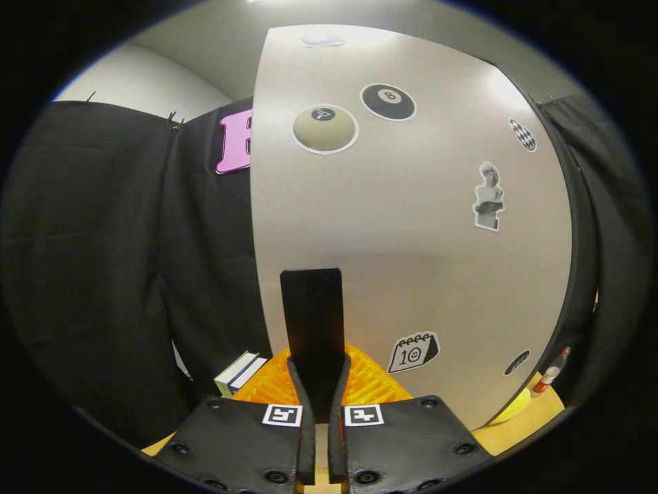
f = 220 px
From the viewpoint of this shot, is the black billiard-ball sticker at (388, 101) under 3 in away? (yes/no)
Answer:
no
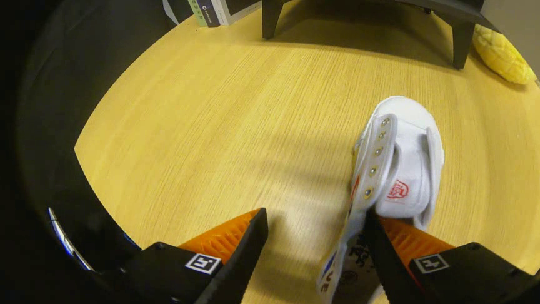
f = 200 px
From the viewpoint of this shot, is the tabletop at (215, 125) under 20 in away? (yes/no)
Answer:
yes
